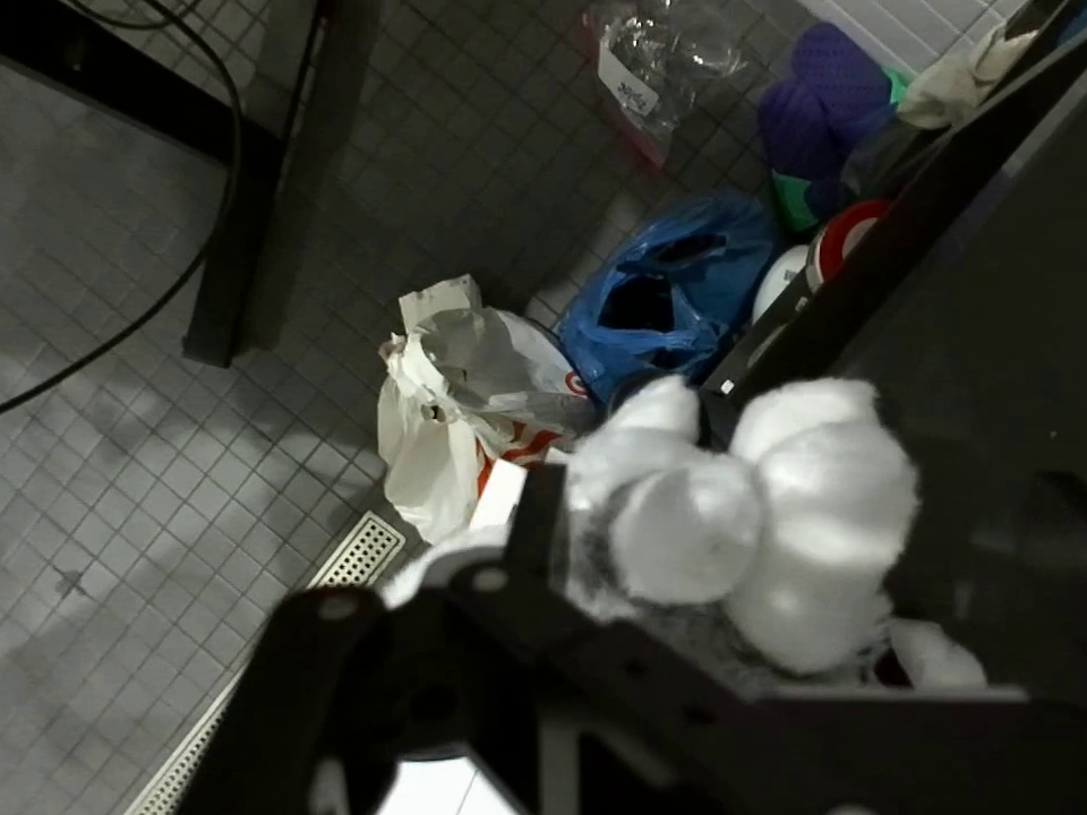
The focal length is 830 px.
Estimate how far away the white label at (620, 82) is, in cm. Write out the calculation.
Actual span ≈ 9.5 cm
Edges: (599, 63), (652, 111)
Span in pixels = √((652 - 599)² + (111 - 63)²) = 72 px
Distance from the camera = focal length · actual span / span in pixels = 830 · 9.5 / 72 = 109.5 cm
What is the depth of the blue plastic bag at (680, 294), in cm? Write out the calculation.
Actual span ≈ 34.0 cm
Edges: (588, 386), (766, 209)
Span in pixels = √((766 - 588)² + (386 - 209)²) = 251 px
Distance from the camera = focal length · actual span / span in pixels = 830 · 34.0 / 251 = 112.4 cm
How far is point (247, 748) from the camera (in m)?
0.083
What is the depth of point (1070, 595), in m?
0.144
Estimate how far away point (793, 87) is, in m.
1.177
